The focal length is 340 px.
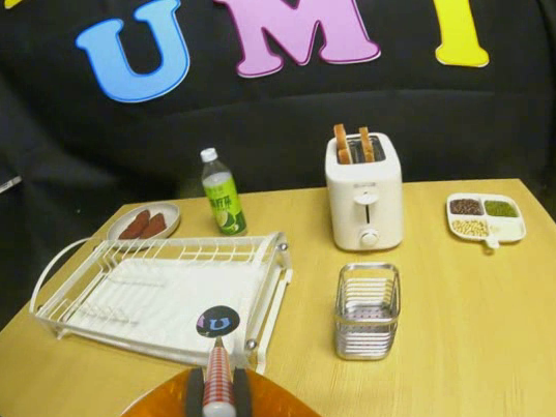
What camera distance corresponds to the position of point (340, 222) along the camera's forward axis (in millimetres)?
572

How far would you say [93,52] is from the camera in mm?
744

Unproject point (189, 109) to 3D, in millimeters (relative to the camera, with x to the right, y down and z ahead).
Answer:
(-220, -303, 834)

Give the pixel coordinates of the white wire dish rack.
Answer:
(162, 296)

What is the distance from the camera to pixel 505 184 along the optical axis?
0.69 meters

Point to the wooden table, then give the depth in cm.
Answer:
[484,348], 34.3 cm

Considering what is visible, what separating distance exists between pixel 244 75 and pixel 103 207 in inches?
27.53

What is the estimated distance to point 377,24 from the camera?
66.4cm

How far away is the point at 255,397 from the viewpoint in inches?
4.16

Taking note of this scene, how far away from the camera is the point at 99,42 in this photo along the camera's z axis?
730mm

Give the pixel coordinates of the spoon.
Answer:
(216,353)

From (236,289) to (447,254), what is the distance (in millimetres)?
368

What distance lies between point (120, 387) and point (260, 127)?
0.73 meters

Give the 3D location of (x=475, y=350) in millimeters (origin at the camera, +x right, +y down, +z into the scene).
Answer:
(264, 195, 345)

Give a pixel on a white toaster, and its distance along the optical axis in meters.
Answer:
[364,192], 0.522 meters

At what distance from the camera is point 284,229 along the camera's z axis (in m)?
0.70

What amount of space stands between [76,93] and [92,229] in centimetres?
55.8

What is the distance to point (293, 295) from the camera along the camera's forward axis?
51.8 cm

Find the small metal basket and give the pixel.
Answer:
(367, 313)

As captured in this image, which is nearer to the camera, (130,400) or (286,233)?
(130,400)

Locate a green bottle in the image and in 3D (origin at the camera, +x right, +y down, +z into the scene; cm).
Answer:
(224, 205), at (-10.4, -0.8, 65.3)

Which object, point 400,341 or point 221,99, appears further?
point 221,99

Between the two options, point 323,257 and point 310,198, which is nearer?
point 323,257
